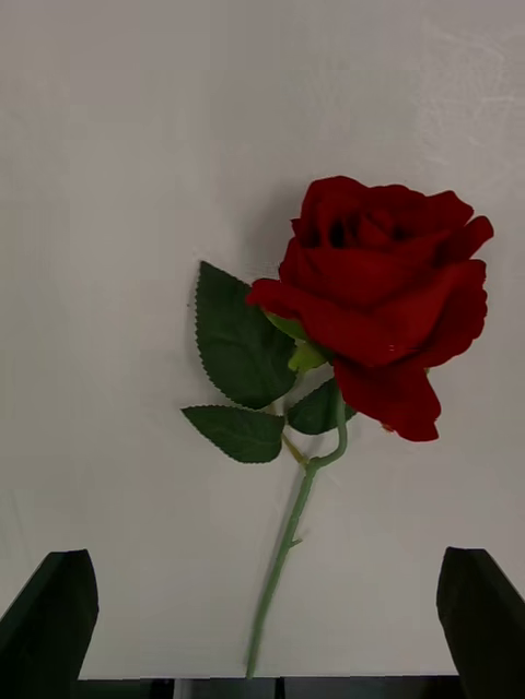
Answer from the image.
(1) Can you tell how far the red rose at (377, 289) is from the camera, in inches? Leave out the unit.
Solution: 5.9
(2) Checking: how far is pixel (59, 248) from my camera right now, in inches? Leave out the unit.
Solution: 7.6
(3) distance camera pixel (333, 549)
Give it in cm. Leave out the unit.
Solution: 26.7
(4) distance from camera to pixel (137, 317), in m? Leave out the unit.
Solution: 0.206
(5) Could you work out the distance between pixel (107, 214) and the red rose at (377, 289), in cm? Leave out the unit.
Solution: 12.0
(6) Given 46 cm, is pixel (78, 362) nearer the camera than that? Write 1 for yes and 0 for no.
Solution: 1
